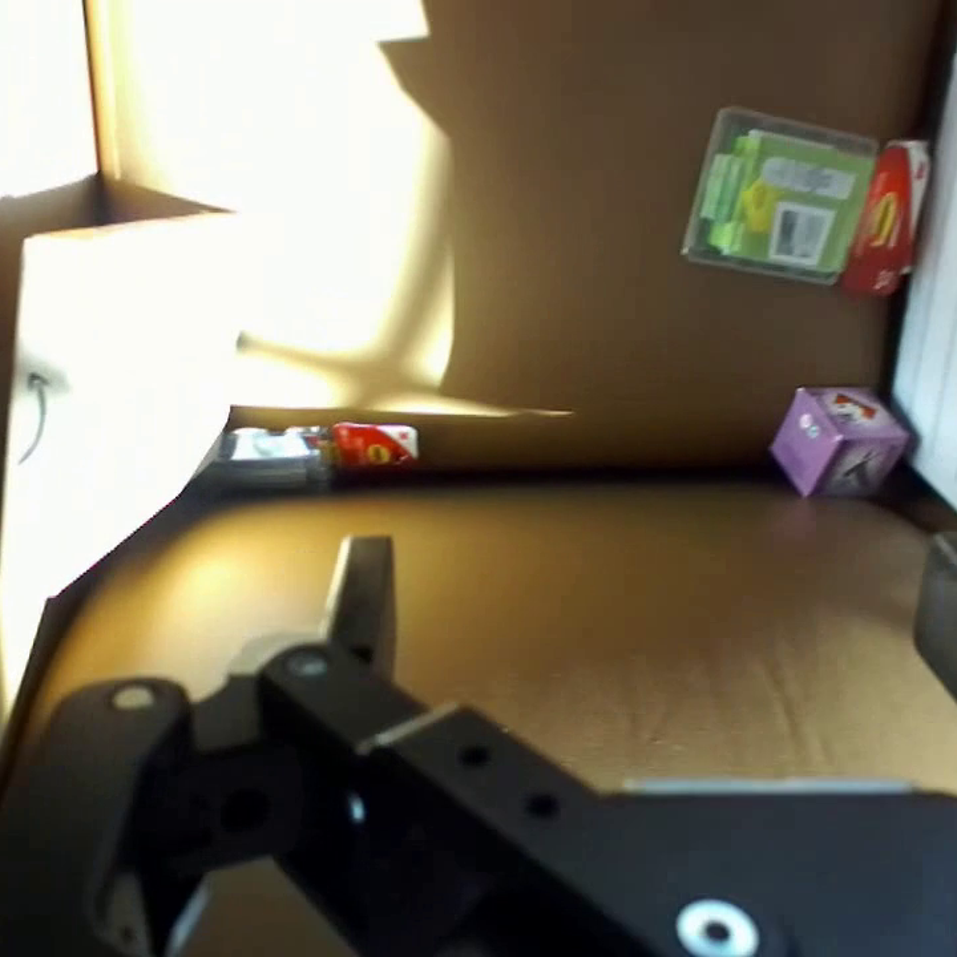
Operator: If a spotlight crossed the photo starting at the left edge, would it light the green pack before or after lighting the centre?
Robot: after
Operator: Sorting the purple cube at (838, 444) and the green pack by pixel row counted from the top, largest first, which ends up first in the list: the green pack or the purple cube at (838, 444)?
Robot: the purple cube
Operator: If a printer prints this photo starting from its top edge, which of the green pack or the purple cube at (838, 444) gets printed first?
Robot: the green pack
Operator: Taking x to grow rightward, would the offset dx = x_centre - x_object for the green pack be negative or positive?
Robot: negative
